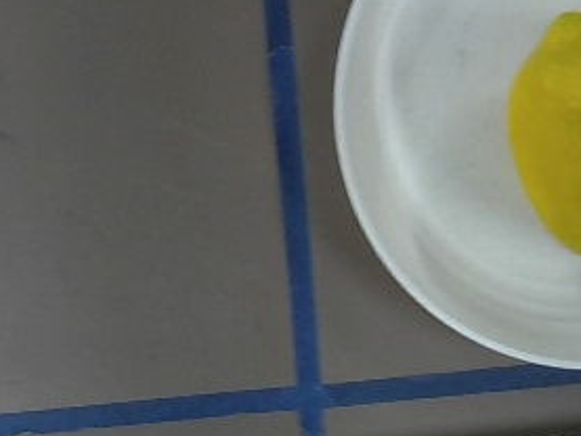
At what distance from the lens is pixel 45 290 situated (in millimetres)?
376

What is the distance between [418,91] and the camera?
0.371 meters

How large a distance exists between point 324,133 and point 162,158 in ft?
0.204

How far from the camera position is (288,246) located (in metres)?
0.379

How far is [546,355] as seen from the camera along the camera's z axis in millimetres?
365

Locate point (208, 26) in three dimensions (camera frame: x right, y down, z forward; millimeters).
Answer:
(-31, -71, 370)

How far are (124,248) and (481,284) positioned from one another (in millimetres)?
138

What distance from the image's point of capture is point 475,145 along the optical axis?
0.375m

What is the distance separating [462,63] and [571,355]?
0.380ft

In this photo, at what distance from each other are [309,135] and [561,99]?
0.096 meters

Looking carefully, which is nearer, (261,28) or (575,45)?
(575,45)

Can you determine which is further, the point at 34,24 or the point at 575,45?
the point at 34,24

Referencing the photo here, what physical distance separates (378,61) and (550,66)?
0.066 metres

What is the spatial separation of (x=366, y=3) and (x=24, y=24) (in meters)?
0.127

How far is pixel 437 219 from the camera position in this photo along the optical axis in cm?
37.6

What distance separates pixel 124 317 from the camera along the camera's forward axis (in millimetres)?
379

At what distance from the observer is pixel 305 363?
0.384m

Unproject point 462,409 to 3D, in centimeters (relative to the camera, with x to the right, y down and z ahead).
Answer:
(6.9, 7.7, 38.9)

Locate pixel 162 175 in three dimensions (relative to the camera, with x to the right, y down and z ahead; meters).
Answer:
(-0.049, -0.016, 0.374)

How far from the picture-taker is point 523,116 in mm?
338
